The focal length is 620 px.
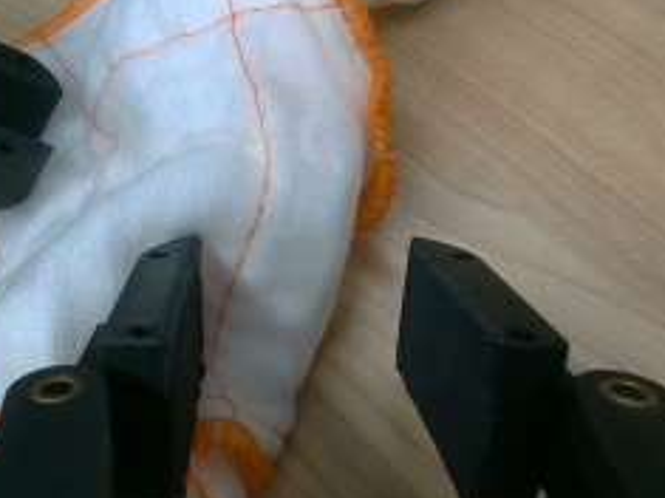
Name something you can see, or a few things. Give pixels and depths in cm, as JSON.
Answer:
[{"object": "cloth", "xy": [236, 137], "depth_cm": 11.4}]

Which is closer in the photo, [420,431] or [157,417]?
[157,417]

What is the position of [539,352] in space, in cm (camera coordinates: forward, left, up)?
(7.2, -2.3, -1.2)

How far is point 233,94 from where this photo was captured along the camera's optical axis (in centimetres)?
11.5

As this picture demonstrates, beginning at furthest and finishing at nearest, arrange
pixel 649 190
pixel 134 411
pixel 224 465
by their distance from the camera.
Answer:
pixel 649 190 > pixel 224 465 > pixel 134 411

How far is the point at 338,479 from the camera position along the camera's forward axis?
0.372 feet

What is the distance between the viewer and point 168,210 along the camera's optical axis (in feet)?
0.324

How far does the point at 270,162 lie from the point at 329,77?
0.99 inches

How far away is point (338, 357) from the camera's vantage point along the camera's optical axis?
12.5cm

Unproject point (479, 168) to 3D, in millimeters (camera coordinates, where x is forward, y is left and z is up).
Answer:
(145, -32, 18)

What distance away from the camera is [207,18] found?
126mm

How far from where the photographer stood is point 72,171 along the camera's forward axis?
0.154 meters

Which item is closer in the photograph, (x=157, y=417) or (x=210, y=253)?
(x=157, y=417)

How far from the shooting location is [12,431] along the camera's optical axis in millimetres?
55

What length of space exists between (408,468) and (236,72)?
0.083 metres

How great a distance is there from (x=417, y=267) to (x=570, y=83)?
0.085 metres

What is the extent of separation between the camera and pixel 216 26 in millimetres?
127
